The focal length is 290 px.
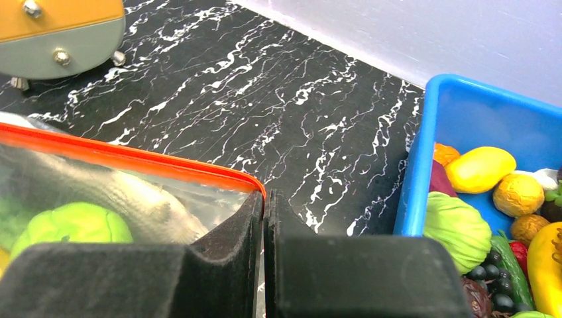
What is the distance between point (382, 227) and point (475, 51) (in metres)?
0.368

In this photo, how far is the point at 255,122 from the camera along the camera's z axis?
1.609ft

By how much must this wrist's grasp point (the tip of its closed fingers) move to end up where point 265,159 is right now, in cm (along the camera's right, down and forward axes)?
(-1.7, -2.1, 30.0)

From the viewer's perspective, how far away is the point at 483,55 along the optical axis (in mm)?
503

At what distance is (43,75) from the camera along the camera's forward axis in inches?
18.05

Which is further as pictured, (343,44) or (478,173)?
(343,44)

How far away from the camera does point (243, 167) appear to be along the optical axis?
1.434 ft

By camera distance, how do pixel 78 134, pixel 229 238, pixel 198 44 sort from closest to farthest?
pixel 229 238, pixel 78 134, pixel 198 44

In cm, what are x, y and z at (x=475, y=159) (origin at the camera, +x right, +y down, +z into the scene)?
(28.6, -0.3, 41.9)

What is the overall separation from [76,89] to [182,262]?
585 millimetres

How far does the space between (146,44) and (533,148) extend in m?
0.707

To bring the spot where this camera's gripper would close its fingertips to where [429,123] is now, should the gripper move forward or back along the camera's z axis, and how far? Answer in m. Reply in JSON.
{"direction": "forward", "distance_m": 0.202}

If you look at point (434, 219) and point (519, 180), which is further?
point (519, 180)

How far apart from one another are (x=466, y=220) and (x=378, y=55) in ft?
1.372

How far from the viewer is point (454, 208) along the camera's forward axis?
322 millimetres

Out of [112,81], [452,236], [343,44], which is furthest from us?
[343,44]

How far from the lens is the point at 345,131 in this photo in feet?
1.638

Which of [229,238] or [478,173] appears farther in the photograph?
[478,173]

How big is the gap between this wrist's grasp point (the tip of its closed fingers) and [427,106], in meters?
0.310

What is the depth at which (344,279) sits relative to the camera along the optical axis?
3.2 centimetres

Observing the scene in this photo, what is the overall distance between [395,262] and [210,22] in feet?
2.333

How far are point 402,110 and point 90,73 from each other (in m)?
0.579

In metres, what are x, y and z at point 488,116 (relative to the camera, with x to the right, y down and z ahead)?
(0.310, -0.068, 0.425)

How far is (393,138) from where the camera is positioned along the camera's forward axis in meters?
0.500

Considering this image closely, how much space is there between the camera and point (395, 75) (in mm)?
617

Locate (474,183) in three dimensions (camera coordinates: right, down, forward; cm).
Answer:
(27.8, 3.1, 41.0)

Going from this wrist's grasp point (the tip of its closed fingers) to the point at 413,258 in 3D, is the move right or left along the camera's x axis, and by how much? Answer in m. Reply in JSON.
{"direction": "right", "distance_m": 0.024}
